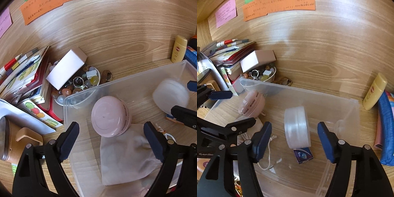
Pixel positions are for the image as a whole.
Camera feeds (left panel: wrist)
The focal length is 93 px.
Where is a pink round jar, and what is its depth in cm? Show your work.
Pixel: (110, 116)
Opposite edges: (105, 96), (115, 135)
Size in the image = sqrt((115 - 105)^2 + (135 - 96)^2) = 40 px
Real size ≈ 5.9 cm
Depth = focal length * real size / size in the image = 93 * 5.9 / 40 = 13.7 cm
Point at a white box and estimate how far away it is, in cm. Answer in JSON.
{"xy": [66, 68], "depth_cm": 13.4}
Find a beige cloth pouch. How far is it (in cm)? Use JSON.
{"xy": [127, 154], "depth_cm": 10.3}
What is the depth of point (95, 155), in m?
0.15
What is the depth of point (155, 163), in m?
0.09
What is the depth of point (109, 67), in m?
0.24
